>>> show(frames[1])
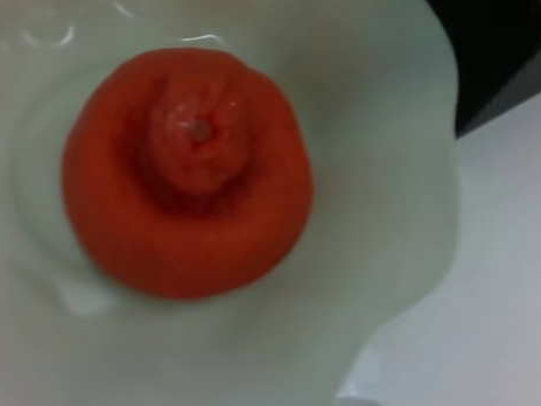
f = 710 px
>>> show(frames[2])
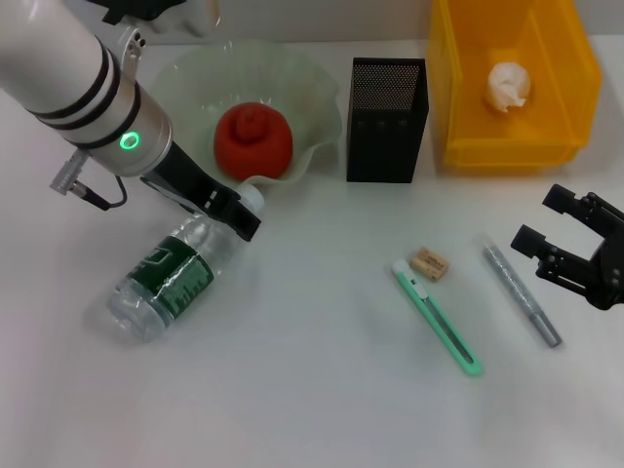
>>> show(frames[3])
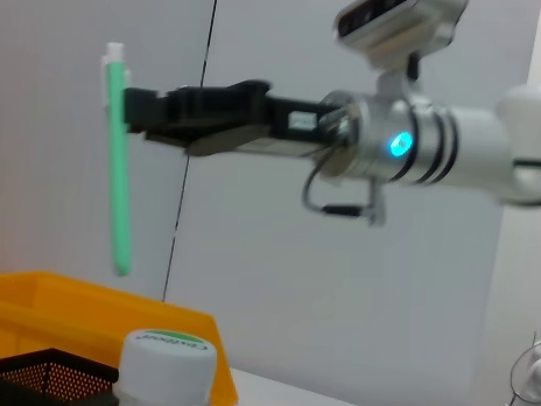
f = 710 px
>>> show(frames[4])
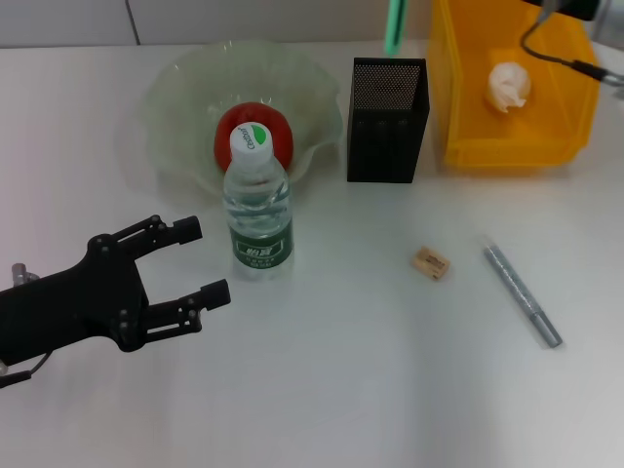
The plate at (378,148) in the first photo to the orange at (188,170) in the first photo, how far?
About 75mm.
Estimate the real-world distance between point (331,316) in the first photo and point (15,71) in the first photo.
About 154mm.
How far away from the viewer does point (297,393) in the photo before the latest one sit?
About 831mm.
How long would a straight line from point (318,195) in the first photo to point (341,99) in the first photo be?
About 37mm.
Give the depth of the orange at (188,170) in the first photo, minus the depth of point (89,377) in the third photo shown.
-227mm.
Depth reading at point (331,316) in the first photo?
About 223mm.
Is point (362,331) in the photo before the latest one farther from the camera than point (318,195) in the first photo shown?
Yes.
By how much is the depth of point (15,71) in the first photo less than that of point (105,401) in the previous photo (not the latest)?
116mm.
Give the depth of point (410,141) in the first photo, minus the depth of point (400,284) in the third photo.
-621mm.
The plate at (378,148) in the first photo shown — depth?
About 252mm.
